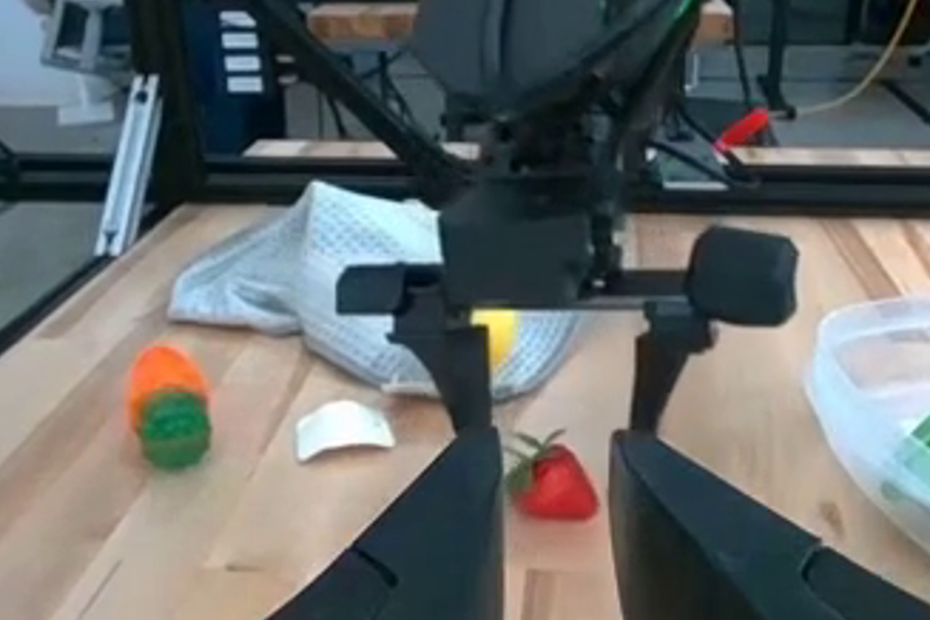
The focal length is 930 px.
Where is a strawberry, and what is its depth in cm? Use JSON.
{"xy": [547, 482], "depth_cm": 39.1}
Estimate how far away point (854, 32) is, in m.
4.253
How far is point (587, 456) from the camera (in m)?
0.441
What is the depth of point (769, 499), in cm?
41.0
